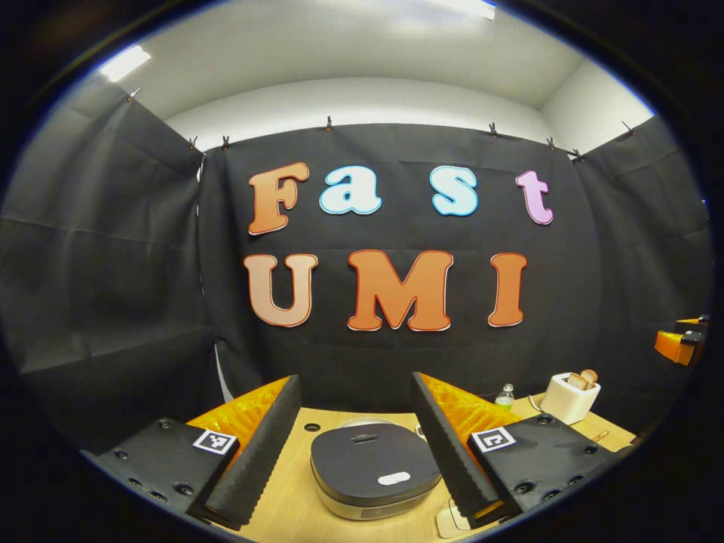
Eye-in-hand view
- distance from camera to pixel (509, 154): 81cm.
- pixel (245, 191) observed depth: 93cm.
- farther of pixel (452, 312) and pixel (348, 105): Pixel (348, 105).
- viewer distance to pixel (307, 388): 84cm.
